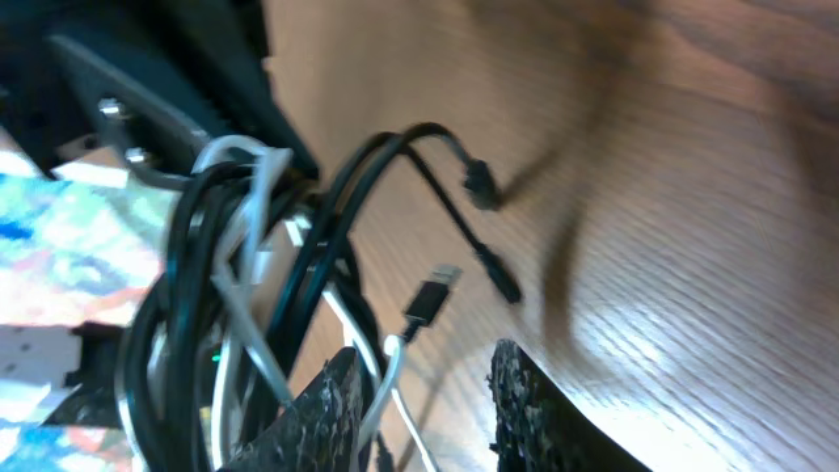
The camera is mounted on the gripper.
Please report the left/right offset of the small black plug @ [479, 182] from the gripper. I need it in centimeters. Answer in a sentence.
The side offset from the fingertips to the small black plug @ [479, 182] works out to 3.1 cm right.
how far ahead of the gripper tips is the small black plug @ [479, 182] along its axis
I need it in centimeters. Answer in a sentence.
To be level with the small black plug @ [479, 182], the gripper must still advance 13.4 cm.
